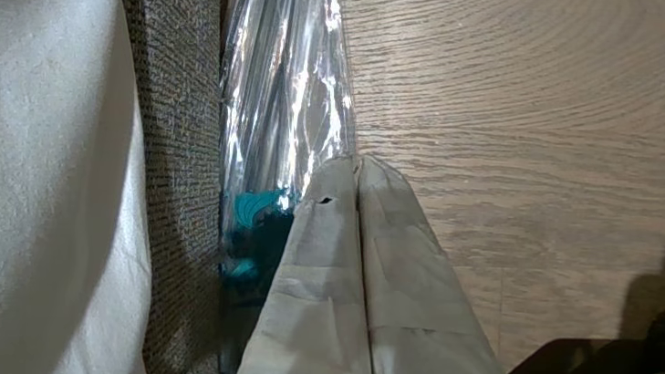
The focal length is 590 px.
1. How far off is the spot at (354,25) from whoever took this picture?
Estimated at 22in.
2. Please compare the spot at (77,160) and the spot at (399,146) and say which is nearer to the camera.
Pretty sure it's the spot at (77,160).
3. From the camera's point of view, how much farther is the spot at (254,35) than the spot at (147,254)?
11in more distance.
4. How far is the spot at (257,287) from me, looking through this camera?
About 18in.
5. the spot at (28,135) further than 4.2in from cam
Yes
